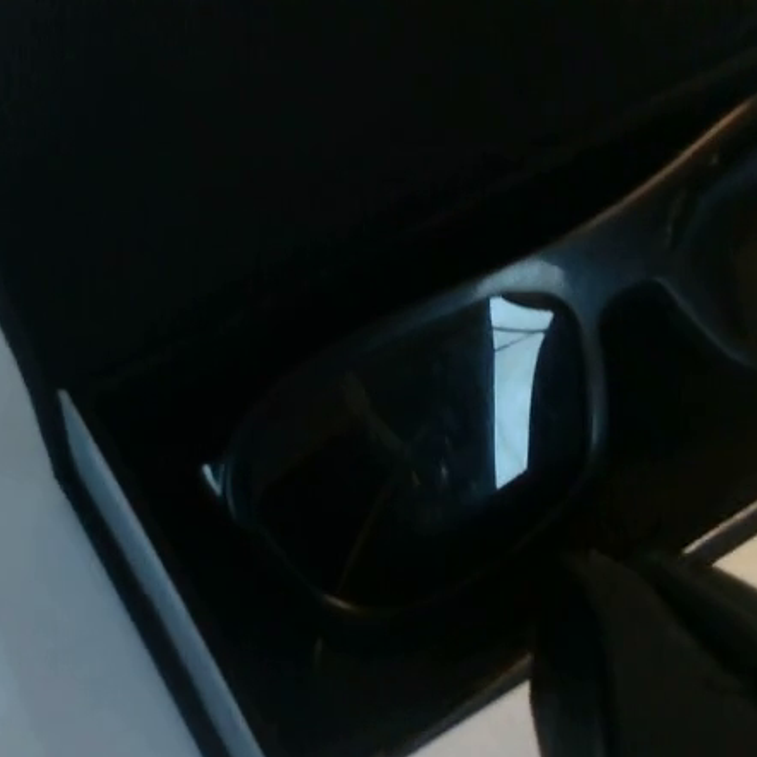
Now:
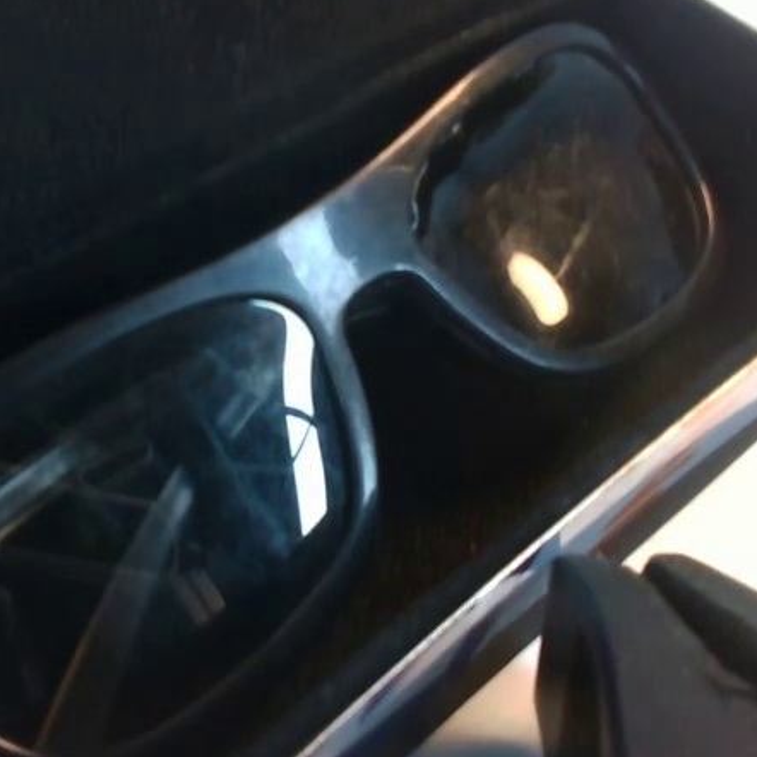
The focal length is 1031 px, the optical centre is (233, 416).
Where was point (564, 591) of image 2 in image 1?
on the gripper
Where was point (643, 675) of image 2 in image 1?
on the gripper
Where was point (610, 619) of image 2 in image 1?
on the gripper
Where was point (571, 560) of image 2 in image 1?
on the gripper
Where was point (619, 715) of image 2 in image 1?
on the gripper
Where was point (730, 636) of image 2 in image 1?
on the gripper
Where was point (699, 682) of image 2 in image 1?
on the gripper
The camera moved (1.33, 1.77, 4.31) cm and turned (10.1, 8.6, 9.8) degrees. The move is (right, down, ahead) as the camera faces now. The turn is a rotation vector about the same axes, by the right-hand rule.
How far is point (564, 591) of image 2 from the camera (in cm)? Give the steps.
Same point in image 1: it moves with the camera, so can't triangulate
Depth ≈ 10.7 cm
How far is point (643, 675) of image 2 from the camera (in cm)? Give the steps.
Same point in image 1: it moves with the camera, so can't triangulate
Depth ≈ 8.5 cm
